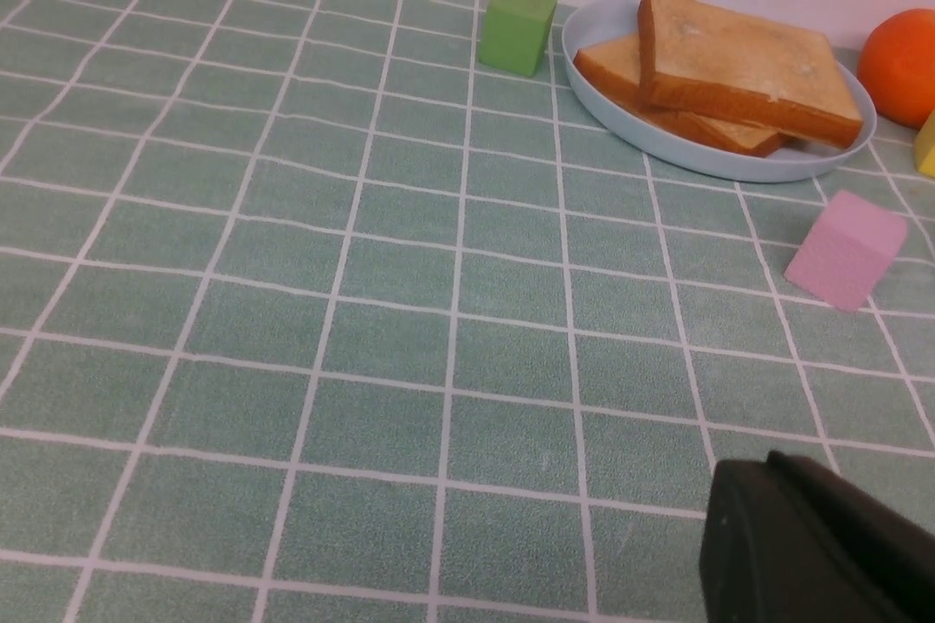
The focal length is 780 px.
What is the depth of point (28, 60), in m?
0.374
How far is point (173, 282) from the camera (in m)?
0.286
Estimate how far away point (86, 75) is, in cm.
37.2
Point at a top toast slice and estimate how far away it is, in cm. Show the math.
Position in the image: (739, 67)
Edges: (640, 45), (849, 92)
Size in pixels = sqrt((849 - 640)^2 + (92 - 45)^2) = 214 px
Real size ≈ 11.3 cm
Depth = focal length * real size / size in pixels = 780 * 11.3 / 214 = 41.2 cm
